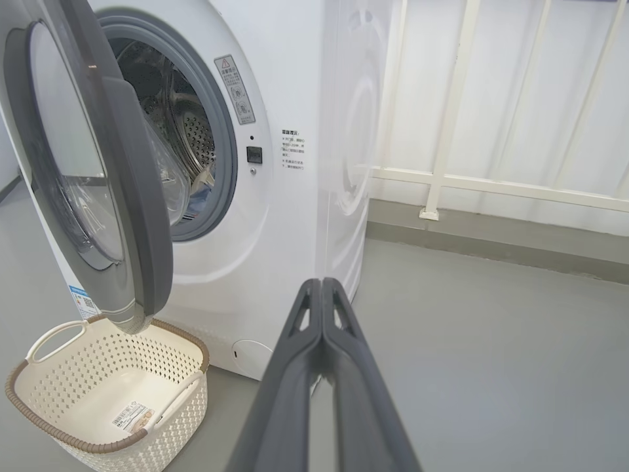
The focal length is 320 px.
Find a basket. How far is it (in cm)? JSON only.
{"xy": [111, 394], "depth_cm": 59.6}
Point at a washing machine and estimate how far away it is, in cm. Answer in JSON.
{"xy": [242, 156], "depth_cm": 42.2}
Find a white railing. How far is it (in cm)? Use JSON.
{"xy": [434, 179], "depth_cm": 113.1}
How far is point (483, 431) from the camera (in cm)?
53.6
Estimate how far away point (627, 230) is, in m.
1.096
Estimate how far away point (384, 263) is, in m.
1.037
